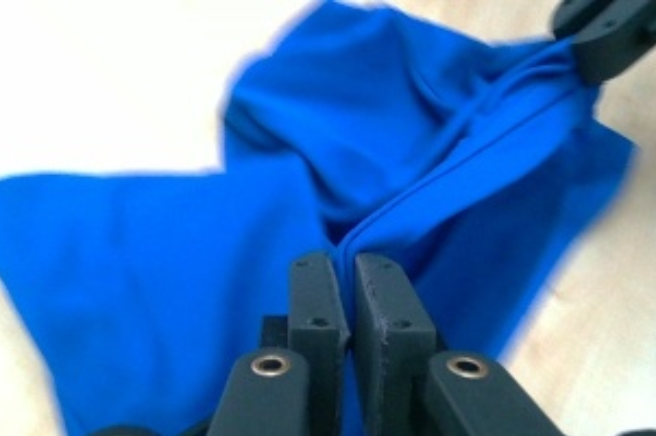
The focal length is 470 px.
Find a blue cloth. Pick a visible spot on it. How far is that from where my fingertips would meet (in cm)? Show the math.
Where the fingertips would meet: at (341, 293), depth ~ 11.4 cm
Blue cloth: at (343, 171), depth ~ 19.4 cm
Ahead = object depth - fingertip depth = 19.4 - 11.4 = 8.0 cm
Right of the fingertips ~ 0.8 cm
Down from the fingertips ~ -4.5 cm
Total distance = sqrt(ahead**2 + right**2 + down**2) = sqrt(8.0**2 + 0.8**2 + (-4.5)**2) = 9.2 cm
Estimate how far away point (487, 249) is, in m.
0.178
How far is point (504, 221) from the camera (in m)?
0.184
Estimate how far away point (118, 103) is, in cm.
26.3
